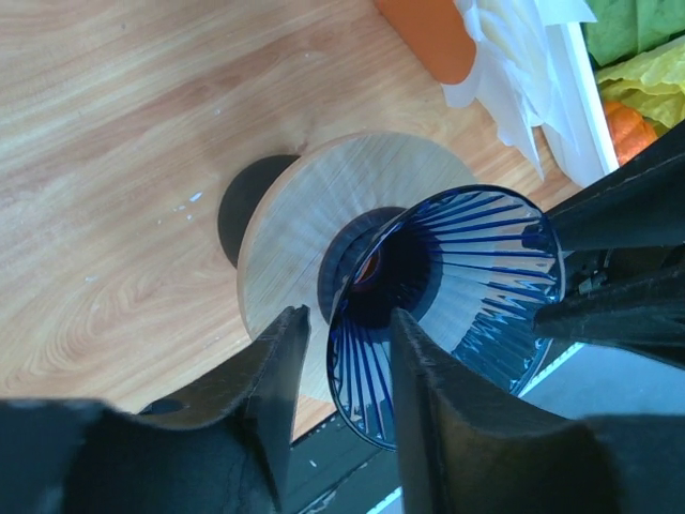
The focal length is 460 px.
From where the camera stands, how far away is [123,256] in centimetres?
28.5

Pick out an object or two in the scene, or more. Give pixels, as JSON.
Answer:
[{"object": "dark vessel", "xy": [244, 203]}]

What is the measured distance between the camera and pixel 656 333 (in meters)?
0.13

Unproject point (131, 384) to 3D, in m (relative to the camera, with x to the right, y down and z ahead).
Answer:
(-0.141, 0.086, 0.309)

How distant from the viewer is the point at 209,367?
1.081 ft

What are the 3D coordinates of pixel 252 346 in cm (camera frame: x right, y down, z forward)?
(-2.1, 2.1, 10.9)

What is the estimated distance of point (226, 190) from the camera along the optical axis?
301mm

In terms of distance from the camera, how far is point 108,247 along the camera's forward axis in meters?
0.28

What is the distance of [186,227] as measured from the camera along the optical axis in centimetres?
29.6

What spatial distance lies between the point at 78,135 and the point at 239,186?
93 millimetres

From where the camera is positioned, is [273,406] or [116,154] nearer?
[273,406]

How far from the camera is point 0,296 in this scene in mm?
263

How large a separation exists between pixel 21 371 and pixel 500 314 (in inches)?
10.90

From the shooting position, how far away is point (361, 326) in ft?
0.65

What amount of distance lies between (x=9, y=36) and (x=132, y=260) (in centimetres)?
13.1

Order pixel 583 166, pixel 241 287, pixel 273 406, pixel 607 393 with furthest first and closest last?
pixel 607 393, pixel 583 166, pixel 241 287, pixel 273 406

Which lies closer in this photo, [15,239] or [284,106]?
[15,239]

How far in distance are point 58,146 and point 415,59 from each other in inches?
9.34
